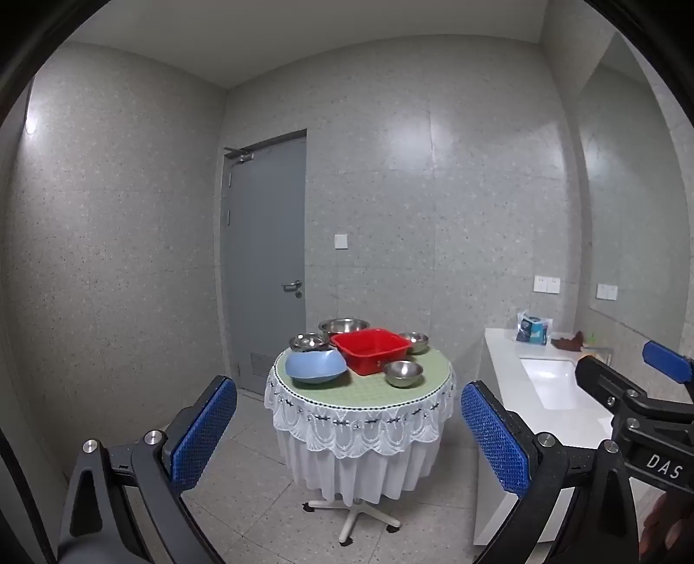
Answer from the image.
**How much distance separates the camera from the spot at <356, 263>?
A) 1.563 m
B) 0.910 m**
A) 1.563 m

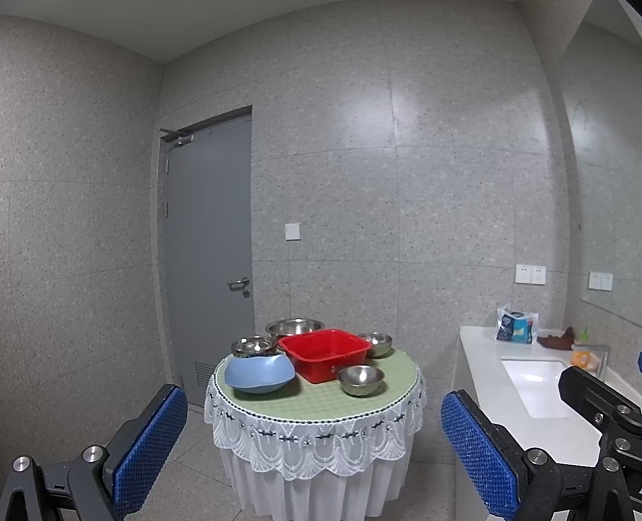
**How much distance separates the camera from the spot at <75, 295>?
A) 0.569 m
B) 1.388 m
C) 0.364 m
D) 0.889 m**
B) 1.388 m

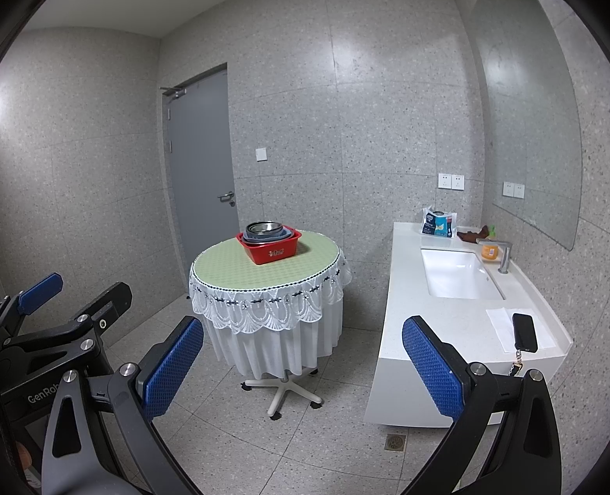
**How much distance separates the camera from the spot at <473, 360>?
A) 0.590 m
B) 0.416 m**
B) 0.416 m

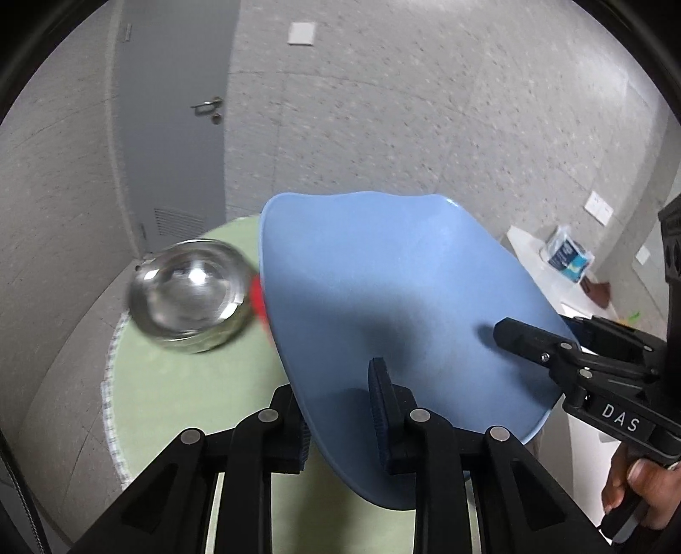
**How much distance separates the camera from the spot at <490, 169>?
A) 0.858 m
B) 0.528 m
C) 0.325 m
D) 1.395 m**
A) 0.858 m

